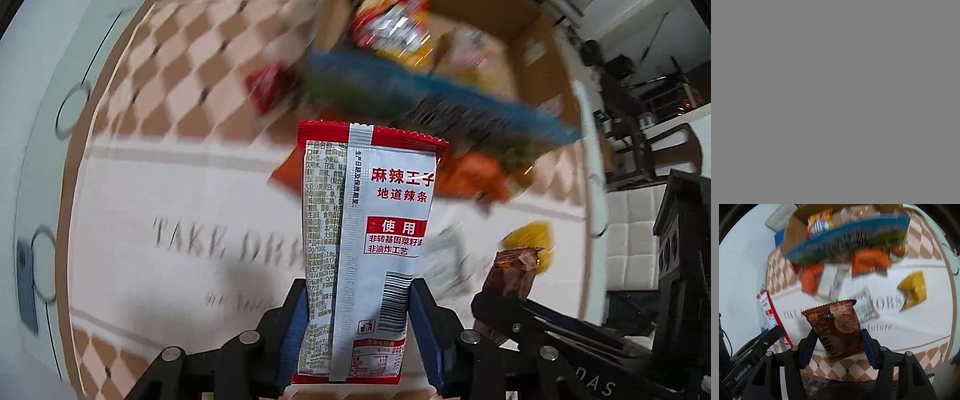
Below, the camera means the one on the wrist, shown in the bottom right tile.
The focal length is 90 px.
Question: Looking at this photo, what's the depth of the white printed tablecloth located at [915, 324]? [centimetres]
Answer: 17.5

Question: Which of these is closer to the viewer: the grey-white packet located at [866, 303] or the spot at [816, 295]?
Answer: grey-white packet located at [866, 303]

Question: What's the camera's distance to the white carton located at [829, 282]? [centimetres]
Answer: 26.2

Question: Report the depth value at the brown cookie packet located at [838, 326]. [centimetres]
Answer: 10.4

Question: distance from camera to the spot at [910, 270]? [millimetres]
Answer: 176

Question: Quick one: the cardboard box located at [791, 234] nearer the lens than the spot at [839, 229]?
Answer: No.

